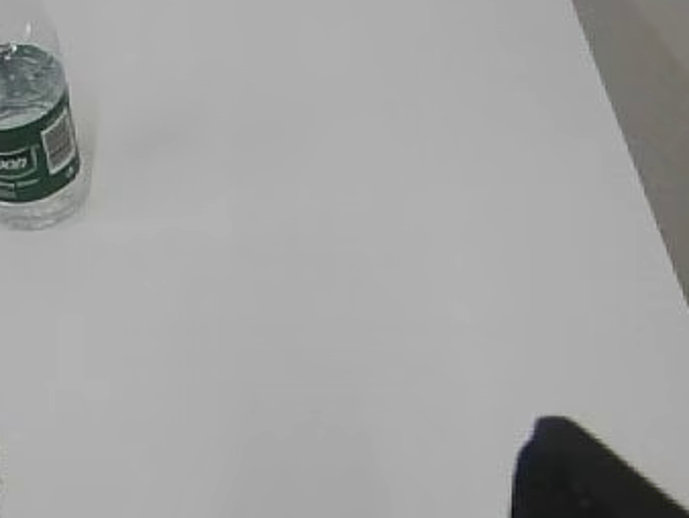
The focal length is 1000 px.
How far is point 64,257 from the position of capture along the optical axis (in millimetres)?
512

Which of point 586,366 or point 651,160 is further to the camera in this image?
point 651,160

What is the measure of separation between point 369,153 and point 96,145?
15.5 centimetres

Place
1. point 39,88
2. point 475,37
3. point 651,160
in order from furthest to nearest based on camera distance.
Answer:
1. point 651,160
2. point 475,37
3. point 39,88

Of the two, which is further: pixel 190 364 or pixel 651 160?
pixel 651 160

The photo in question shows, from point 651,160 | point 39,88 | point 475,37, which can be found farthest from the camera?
point 651,160

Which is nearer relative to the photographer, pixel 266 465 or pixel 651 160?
pixel 266 465

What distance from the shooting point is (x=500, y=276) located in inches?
20.69

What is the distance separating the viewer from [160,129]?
1.873ft

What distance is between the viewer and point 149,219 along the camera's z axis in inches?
20.92

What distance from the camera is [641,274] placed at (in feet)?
1.749

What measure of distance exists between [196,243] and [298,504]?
15.2 cm

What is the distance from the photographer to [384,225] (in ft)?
1.770

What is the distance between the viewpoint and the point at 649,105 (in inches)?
39.69

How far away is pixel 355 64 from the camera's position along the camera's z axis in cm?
61.2

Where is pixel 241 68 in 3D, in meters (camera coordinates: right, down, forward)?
(-0.063, -0.116, 0.604)

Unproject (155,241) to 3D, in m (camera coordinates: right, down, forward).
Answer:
(-0.100, -0.009, 0.523)

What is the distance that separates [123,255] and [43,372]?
0.076 meters

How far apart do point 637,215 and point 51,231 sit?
31.4 cm

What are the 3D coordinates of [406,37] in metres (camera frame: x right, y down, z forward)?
(0.038, -0.138, 0.629)

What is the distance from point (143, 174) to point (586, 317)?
0.246 meters

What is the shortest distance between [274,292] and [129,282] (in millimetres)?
75

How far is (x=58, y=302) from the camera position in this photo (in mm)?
497
